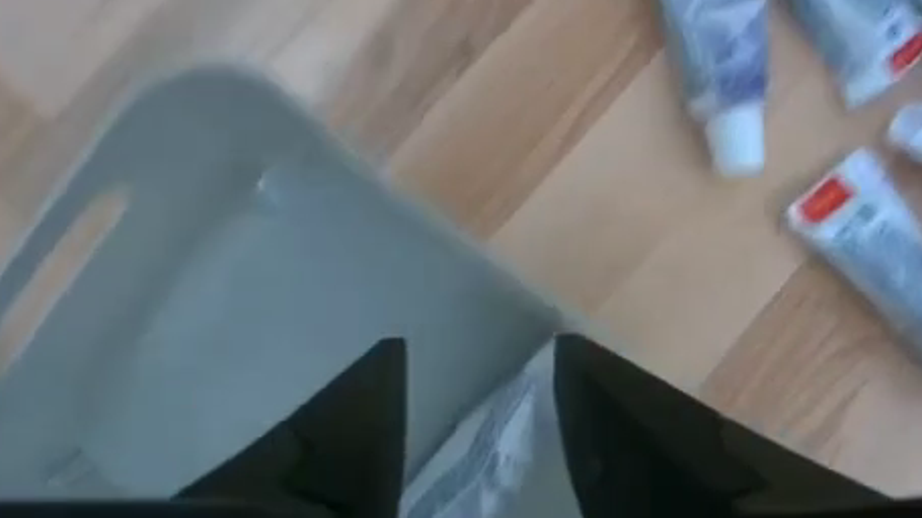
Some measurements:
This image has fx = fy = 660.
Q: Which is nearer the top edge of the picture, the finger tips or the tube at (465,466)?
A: The finger tips are closer to the top edge than the tube at (465,466).
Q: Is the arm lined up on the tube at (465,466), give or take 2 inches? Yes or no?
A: No.
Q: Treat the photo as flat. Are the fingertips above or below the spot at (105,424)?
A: The fingertips appear above the spot at (105,424) in the photo.
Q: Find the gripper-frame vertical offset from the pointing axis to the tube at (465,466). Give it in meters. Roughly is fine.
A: Go 0.09 meters down.
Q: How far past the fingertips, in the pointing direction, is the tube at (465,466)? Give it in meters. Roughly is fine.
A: 0.08 meters along the approach axis.
